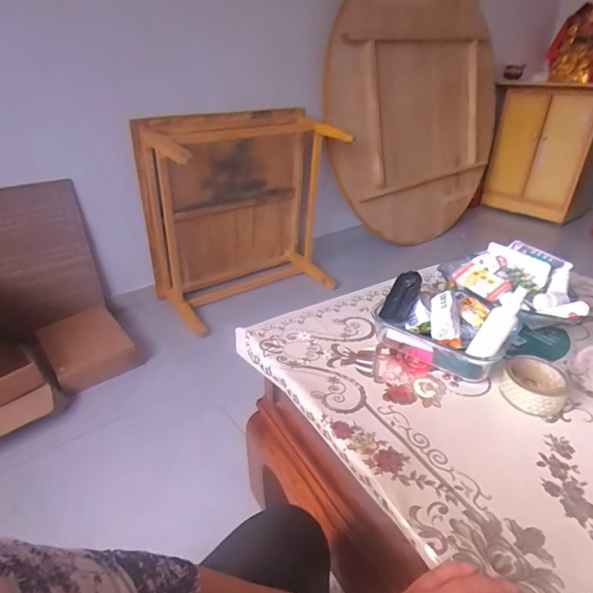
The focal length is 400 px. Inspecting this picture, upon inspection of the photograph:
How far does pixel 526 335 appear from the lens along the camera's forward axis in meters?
0.732

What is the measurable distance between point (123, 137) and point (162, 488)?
1.118 metres

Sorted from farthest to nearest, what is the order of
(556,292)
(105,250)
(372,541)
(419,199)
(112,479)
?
(419,199)
(105,250)
(112,479)
(556,292)
(372,541)

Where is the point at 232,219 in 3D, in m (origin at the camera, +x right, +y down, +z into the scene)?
(-0.299, -0.361, 1.880)

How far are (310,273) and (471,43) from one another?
1.459m

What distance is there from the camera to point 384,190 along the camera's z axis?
2.095 meters

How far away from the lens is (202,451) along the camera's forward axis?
50.64 inches

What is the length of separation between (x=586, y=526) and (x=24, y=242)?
1679mm

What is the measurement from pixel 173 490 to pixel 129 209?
1041mm

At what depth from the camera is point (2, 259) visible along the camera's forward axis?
1414 millimetres

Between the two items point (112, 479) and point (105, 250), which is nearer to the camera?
point (112, 479)

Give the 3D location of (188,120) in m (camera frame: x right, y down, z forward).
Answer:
(-0.397, -0.647, 1.481)

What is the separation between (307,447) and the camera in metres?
0.747

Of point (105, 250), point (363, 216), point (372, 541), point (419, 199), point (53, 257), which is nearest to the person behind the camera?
point (372, 541)

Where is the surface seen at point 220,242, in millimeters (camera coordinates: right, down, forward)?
(-366, -259, 1936)

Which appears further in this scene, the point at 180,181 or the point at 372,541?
the point at 180,181

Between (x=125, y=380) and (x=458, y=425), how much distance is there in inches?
46.22

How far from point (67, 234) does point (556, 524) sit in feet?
5.316

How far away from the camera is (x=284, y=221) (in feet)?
6.654

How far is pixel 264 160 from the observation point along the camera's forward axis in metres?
1.746

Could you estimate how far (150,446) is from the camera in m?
1.268

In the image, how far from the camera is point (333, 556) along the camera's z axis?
66.3 centimetres

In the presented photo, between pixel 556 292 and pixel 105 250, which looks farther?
pixel 105 250
